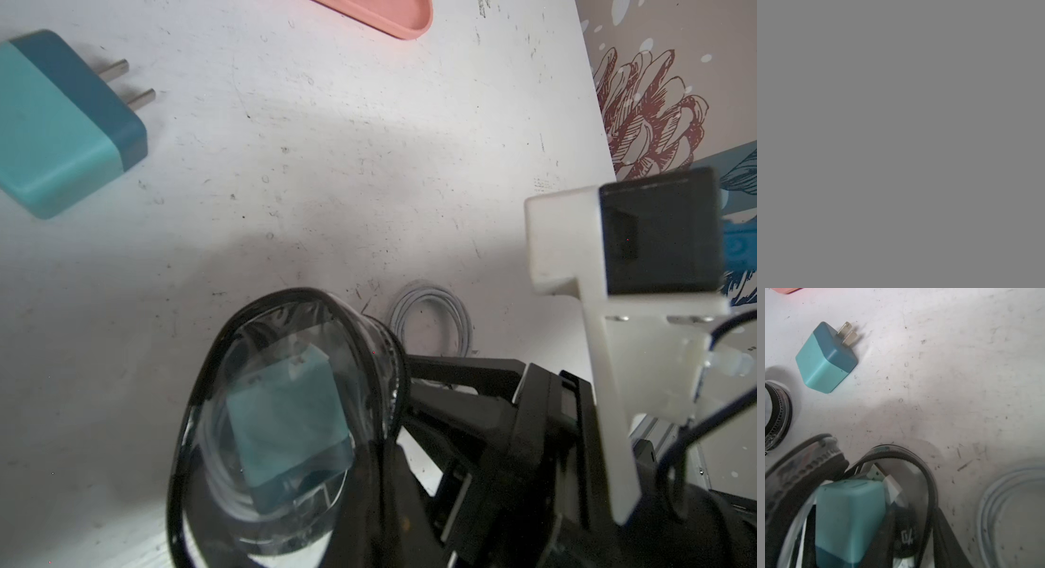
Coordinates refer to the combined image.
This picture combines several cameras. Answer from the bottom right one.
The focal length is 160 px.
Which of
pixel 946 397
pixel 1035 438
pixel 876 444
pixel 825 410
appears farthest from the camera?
pixel 825 410

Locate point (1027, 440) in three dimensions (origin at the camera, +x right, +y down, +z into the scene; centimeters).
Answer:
(7.3, 0.7, 8.8)

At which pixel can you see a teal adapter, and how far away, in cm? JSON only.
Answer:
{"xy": [848, 518], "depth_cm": 8.1}

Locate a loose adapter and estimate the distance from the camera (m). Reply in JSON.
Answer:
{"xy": [827, 358], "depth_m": 0.134}

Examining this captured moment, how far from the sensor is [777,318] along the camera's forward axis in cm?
23.6

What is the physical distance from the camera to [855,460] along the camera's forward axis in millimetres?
140

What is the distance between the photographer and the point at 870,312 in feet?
0.516

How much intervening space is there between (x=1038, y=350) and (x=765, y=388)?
0.249m

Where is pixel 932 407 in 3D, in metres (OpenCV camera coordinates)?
(0.021, -0.014, 0.116)

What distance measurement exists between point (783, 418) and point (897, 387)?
137 mm

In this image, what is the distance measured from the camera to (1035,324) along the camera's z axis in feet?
0.310

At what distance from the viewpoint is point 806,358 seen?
146mm

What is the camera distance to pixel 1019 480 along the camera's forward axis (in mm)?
86

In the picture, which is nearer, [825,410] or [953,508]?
[953,508]

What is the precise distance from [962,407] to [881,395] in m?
0.069

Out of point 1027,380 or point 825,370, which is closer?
point 1027,380

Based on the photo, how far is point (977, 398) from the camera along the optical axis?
0.104 metres

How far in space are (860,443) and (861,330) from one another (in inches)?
4.14

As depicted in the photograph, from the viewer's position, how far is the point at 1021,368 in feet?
0.310
